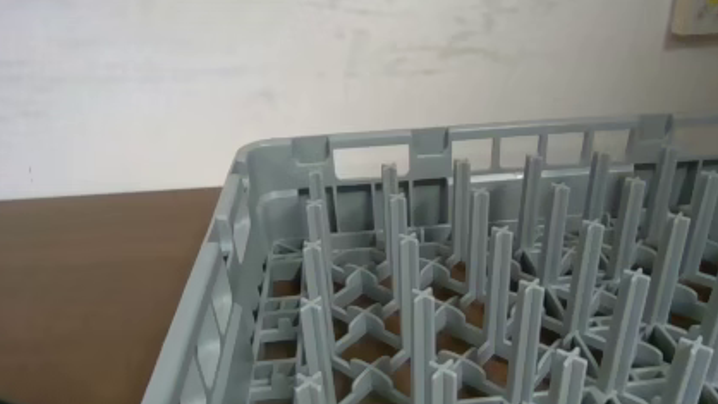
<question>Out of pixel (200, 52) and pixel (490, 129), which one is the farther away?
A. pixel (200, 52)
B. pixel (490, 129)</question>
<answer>A. pixel (200, 52)</answer>
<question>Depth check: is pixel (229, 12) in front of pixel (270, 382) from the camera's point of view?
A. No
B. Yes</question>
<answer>A. No</answer>
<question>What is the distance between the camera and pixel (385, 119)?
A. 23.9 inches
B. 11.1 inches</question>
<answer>A. 23.9 inches</answer>
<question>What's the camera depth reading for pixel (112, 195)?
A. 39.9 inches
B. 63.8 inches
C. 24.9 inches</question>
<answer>C. 24.9 inches</answer>
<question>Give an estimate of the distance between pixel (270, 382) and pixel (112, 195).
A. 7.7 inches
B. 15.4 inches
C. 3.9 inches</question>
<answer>B. 15.4 inches</answer>
